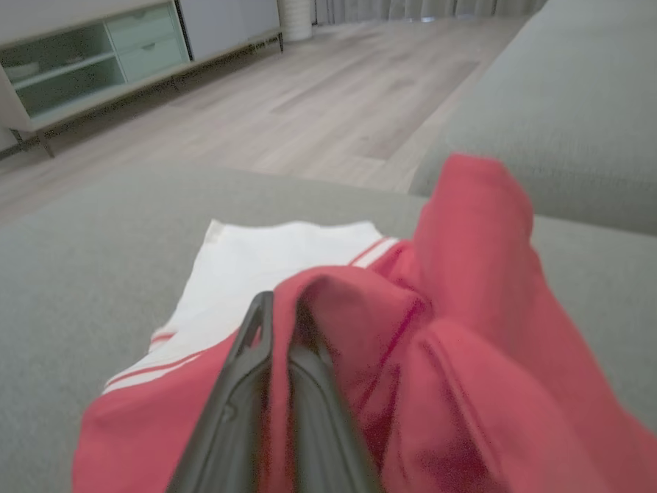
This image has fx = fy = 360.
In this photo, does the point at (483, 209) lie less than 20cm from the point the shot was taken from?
Yes.

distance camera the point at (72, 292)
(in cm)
24.8cm.

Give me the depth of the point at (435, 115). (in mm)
1508mm.

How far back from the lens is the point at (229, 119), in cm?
173.0cm.

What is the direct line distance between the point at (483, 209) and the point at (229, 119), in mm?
1797mm.

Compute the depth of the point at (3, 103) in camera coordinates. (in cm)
147.1cm.

